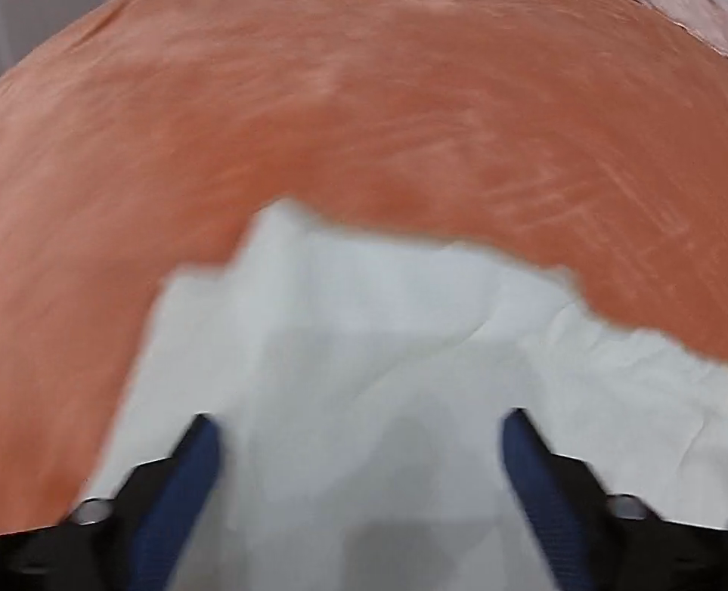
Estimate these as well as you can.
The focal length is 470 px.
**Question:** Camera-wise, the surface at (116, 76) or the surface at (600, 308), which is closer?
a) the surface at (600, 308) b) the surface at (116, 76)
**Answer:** a

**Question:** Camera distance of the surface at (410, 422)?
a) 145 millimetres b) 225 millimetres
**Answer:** a

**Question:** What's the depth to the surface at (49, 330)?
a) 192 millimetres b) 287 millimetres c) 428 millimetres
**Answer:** a

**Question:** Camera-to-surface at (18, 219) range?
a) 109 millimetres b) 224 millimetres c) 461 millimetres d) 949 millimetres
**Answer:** b

